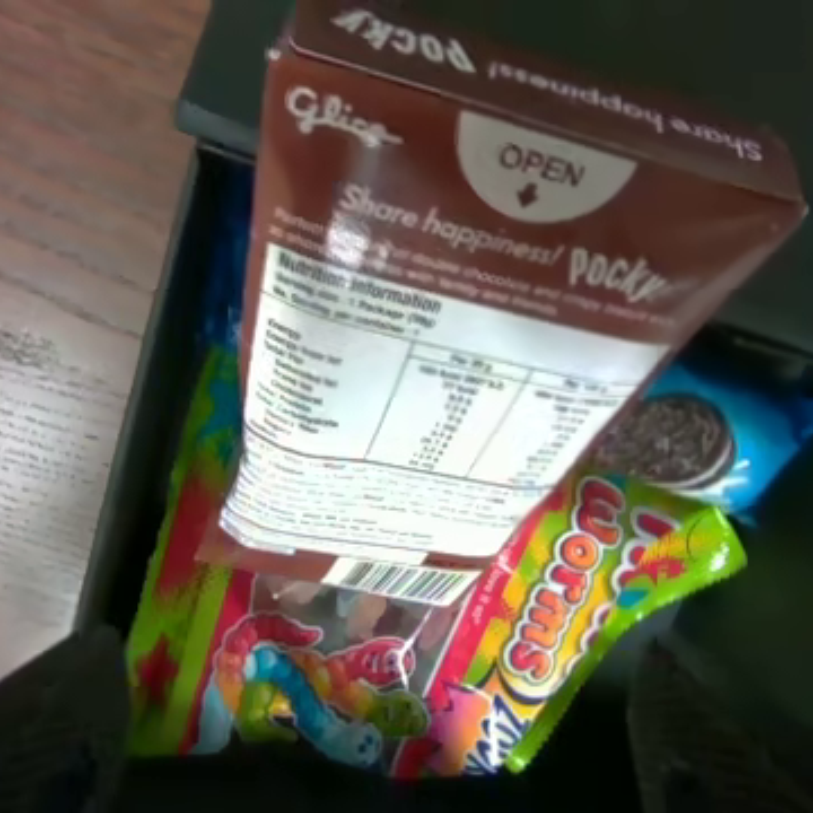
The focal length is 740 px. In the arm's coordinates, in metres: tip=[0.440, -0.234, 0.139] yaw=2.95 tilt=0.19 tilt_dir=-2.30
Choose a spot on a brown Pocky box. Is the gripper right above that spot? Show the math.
Brown Pocky box: pixel (506, 294)
Spot straight below the gripper: (342, 490)
Error right in the picture ≈ 0.023 m
Error up in the picture ≈ 0.044 m
Picture right, in the arm's axes = (cos(yaw), sin(yaw)) = (cos(2.95), sin(2.95)) = (-0.982, 0.190)
Picture up, in the arm's axes = (-sin(yaw), cos(yaw)) = (-0.190, -0.982)
Move = error right × picture right + error up × picture up = 0.023 × (-0.982, 0.190) + 0.044 × (-0.190, -0.982) = (-0.031, -0.039) m
New position = tip + move = (0.440, -0.234) + (-0.031, -0.039) = (0.409, -0.273) m
Distance to move = √((-0.031)² + (-0.039)²) = 0.050 m
Lined up (within 0.02 m)? 0.050 ≥ 0.02, so no
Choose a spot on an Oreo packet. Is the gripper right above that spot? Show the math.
Oreo packet: pixel (707, 441)
Spot straight below the gripper: (342, 490)
Error right in the picture ≈ 0.100 m
Error up in the picture ≈ -0.004 m
Picture right, in the arm's axes = (cos(yaw), sin(yaw)) = (cos(2.95), sin(2.95)) = (-0.982, 0.190)
Picture up, in the arm's axes = (-sin(yaw), cos(yaw)) = (-0.190, -0.982)
Move = error right × picture right + error up × picture up = 0.100 × (-0.982, 0.190) + (-0.004) × (-0.190, -0.982) = (-0.097, 0.023) m
New position = tip + move = (0.440, -0.234) + (-0.097, 0.023) = (0.343, -0.211) m
Distance to move = √((-0.097)² + 0.023²) = 0.100 m
Lined up (within 0.02 m)? 0.100 ≥ 0.02, so no
